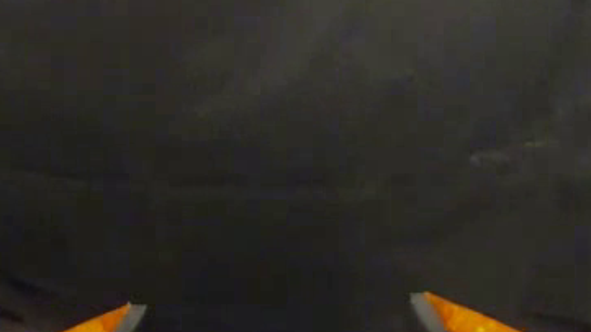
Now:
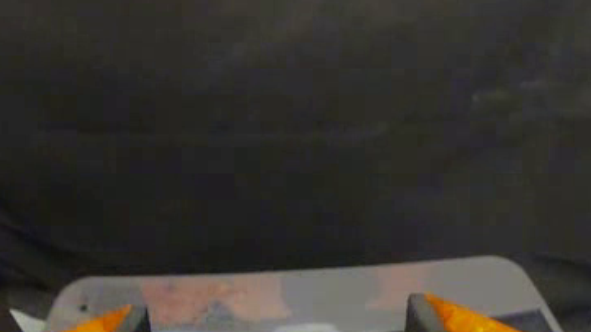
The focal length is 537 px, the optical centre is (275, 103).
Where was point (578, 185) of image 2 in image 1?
[576, 245]
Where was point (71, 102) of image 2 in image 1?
[38, 143]
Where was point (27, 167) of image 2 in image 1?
out of view
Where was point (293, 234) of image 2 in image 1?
[271, 289]
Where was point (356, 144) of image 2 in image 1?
[341, 202]
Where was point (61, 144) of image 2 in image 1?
[29, 185]
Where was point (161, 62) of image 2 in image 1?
[133, 109]
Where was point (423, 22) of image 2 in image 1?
[421, 75]
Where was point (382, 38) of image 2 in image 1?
[375, 92]
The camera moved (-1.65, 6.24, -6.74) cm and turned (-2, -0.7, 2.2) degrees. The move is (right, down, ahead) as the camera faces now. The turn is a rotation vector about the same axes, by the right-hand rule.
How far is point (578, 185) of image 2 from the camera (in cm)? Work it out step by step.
In image 1: (576, 245)
Lens distortion: too large to triangulate
Depth ≈ 87.9 cm
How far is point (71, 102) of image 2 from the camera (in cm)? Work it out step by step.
In image 1: (38, 143)
Lens distortion: too large to triangulate
Depth ≈ 85.8 cm
